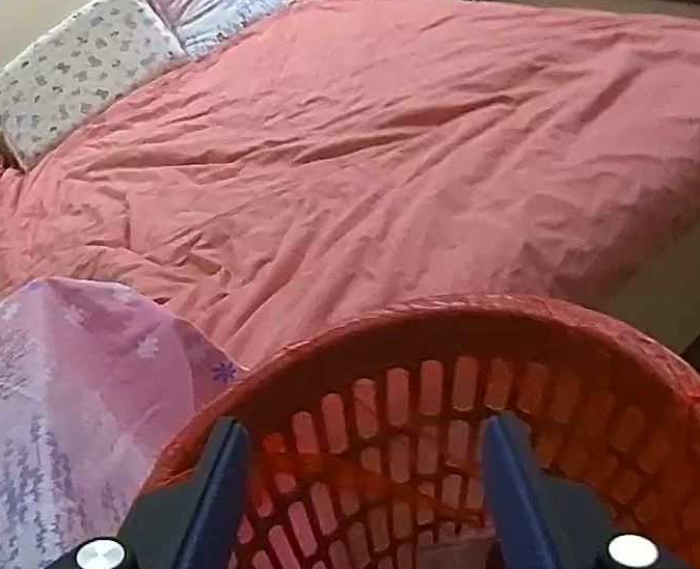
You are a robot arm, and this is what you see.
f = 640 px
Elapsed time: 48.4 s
<question>how far apart the point at (294, 366) and the coral-pink quilted bed at (423, 128)
In mm, please. Return JSON.</question>
<answer>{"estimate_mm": 777}</answer>
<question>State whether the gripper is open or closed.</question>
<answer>The gripper is open.</answer>
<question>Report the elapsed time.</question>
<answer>48.4 s</answer>
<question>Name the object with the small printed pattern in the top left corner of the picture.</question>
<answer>A pillow</answer>
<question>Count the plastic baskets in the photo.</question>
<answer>One</answer>
